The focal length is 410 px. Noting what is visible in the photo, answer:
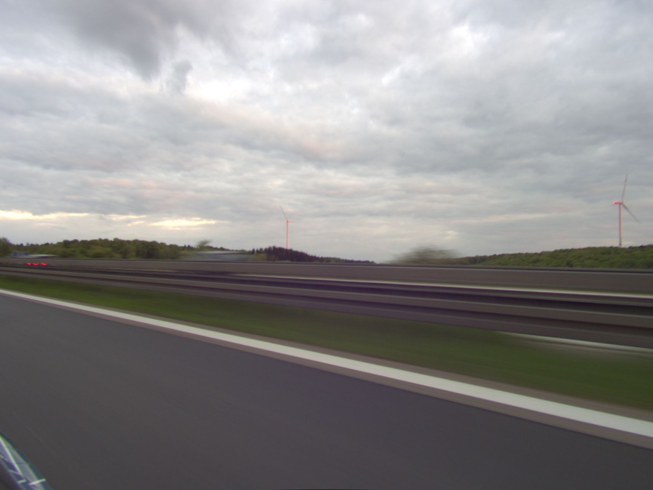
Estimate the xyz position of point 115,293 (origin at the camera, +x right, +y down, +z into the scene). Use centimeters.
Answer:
(-659, 149, 1275)

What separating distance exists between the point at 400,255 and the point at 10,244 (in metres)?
80.7

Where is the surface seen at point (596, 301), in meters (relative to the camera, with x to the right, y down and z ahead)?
(4.01, 0.82, 6.03)

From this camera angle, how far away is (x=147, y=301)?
36.1ft

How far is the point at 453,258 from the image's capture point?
25.0 metres

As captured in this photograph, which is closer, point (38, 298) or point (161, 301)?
point (161, 301)

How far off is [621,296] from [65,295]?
1530 cm

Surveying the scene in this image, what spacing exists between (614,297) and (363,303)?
7082 millimetres

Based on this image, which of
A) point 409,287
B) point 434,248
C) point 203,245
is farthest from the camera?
point 203,245

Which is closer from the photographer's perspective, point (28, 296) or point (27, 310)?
point (27, 310)

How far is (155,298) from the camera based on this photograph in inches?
438

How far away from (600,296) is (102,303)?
11.4 m

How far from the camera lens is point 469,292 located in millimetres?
7344

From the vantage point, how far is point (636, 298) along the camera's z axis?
5979 mm

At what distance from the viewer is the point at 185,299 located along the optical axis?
1001cm

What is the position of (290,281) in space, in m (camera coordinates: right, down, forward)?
(-0.92, 0.90, 10.47)

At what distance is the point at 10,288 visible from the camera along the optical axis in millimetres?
17025

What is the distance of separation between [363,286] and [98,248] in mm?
61043

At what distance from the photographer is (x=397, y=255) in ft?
83.2

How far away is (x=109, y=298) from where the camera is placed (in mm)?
11884

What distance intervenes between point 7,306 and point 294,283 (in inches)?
322

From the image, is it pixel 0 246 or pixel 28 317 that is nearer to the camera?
pixel 28 317

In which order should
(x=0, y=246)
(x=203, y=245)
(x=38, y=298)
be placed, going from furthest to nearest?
(x=0, y=246) > (x=203, y=245) > (x=38, y=298)
